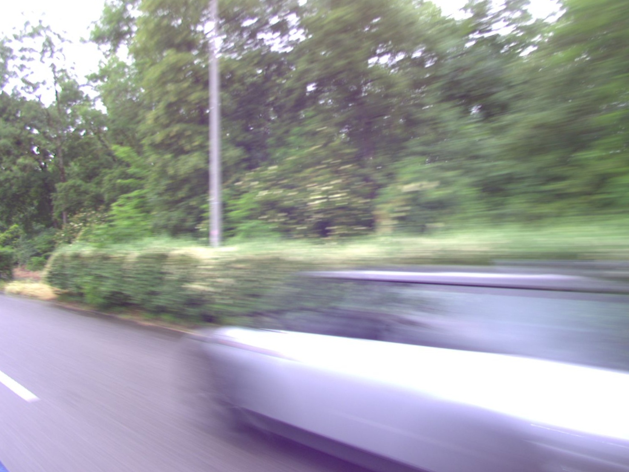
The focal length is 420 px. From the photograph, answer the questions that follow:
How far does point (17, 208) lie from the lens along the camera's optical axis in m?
37.1

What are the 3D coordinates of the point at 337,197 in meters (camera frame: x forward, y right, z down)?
(14.20, 0.76, -1.27)

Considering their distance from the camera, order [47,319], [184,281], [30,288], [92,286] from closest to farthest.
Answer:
[184,281] < [47,319] < [92,286] < [30,288]

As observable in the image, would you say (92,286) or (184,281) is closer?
(184,281)

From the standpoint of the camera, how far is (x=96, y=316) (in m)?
11.0

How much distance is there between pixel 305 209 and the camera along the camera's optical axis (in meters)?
15.2

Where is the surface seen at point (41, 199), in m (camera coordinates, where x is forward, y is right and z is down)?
(37.80, -24.16, -3.19)

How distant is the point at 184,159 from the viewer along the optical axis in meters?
18.0

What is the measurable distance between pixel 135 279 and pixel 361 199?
7976 millimetres

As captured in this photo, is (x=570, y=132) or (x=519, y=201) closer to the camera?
(x=519, y=201)

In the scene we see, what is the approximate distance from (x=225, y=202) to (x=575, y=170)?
12.1 m

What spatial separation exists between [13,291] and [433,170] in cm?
1624

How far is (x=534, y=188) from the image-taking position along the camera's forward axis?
1042 centimetres

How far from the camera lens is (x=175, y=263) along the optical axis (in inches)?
327

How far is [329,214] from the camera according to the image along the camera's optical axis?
14309 millimetres

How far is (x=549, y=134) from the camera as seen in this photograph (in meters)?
10.6

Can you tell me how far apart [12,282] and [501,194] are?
65.3ft

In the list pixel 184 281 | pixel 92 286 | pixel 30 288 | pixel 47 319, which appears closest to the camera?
pixel 184 281

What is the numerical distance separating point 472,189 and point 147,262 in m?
7.83

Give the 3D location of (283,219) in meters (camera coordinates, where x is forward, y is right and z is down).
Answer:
(15.35, -1.11, -0.58)

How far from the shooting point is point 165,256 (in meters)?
8.61

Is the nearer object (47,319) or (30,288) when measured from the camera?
(47,319)

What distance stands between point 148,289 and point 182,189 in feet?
36.1
